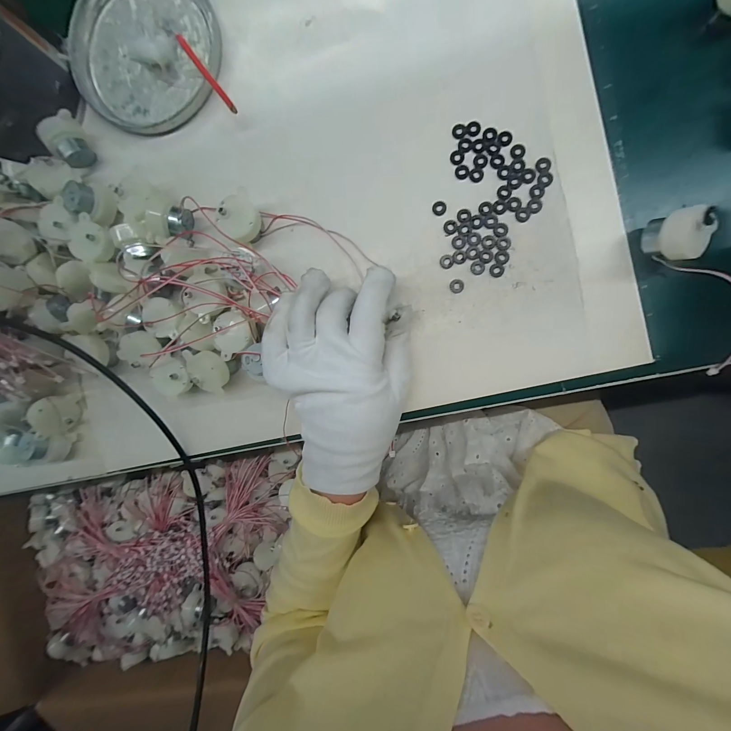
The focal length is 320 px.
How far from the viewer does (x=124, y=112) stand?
0.275 m

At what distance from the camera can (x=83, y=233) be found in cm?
25.4

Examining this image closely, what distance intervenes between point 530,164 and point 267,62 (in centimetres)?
22.3

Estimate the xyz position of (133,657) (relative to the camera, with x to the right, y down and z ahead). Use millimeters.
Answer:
(-305, 382, 417)

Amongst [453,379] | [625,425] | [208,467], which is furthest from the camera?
[625,425]

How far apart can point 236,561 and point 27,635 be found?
1.019 feet

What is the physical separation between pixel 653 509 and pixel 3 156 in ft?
2.249

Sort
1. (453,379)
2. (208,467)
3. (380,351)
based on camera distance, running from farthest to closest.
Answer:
(208,467), (453,379), (380,351)

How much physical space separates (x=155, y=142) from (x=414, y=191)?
0.226 meters

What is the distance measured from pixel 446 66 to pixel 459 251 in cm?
13.8

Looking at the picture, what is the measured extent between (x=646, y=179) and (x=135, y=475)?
0.620 meters

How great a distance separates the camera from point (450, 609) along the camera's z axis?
19.0 centimetres

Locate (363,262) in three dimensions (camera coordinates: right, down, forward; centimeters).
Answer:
(-0.1, -8.3, 25.6)

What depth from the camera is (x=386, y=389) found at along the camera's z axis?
22.0 cm

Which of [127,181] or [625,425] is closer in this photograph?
[127,181]

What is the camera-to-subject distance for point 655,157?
0.737 feet

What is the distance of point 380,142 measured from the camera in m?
0.251

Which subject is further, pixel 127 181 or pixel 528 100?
pixel 127 181

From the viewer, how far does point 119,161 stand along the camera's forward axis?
0.275m

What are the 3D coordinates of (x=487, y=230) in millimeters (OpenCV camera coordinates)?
(93, -103, 242)

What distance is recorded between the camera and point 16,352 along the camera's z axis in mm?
240

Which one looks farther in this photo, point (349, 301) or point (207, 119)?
point (207, 119)

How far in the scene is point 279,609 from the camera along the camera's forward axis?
0.302 meters
